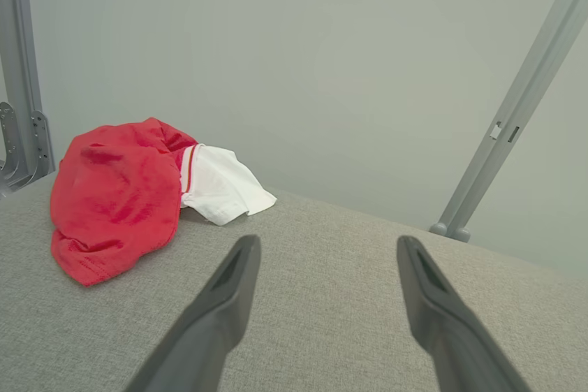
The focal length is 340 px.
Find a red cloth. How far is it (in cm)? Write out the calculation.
Location: (117, 184)
Endpoints: (53, 187), (178, 215)
Apparent size = √((178 - 53)² + (215 - 187)²) = 128 px
Actual size ≈ 12.4 cm
Depth = focal length × actual size / apparent size = 340 × 12.4 / 128 = 32.9 cm
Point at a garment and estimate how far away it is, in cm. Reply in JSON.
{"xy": [223, 192], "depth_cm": 36.3}
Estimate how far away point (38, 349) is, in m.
0.209
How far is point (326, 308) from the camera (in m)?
0.296
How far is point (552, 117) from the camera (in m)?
0.648
